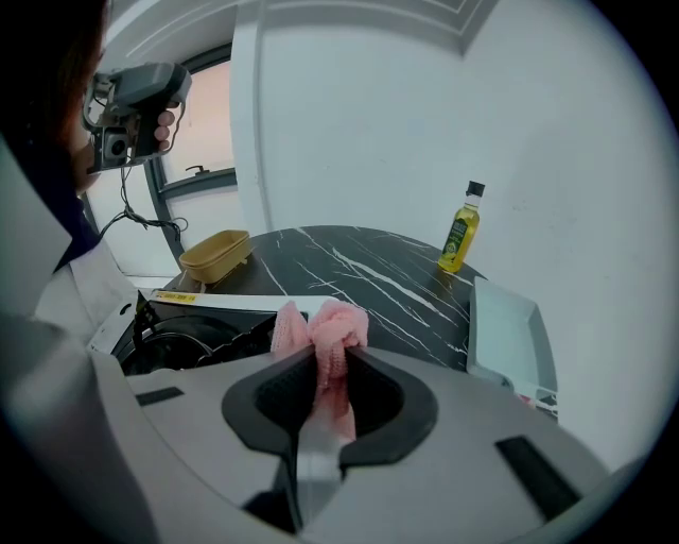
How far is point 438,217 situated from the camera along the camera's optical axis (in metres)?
0.738

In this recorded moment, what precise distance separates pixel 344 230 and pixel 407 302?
13.32 inches

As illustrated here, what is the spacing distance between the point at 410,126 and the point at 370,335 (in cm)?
83.6

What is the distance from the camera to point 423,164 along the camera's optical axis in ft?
2.016

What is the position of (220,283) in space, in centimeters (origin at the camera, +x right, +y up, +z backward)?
(-24.8, -3.0, -29.4)

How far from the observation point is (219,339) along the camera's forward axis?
0.109 m

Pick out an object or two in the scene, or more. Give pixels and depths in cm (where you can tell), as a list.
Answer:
- cloth [325,325]: 9.8 cm
- burner [179,341]

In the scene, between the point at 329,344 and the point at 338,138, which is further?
the point at 338,138

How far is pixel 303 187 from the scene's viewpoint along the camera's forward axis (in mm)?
702

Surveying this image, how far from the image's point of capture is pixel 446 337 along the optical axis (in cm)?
20.5

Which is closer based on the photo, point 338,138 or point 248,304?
point 248,304

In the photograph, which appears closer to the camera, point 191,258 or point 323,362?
point 323,362

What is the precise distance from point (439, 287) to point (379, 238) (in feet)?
0.792

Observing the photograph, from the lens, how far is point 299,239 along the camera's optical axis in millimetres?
461

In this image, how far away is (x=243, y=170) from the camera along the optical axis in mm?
592

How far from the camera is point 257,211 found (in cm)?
70.3

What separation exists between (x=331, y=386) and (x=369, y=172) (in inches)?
30.87

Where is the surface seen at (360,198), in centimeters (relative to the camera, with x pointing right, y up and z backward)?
(10.9, 33.9, -72.4)
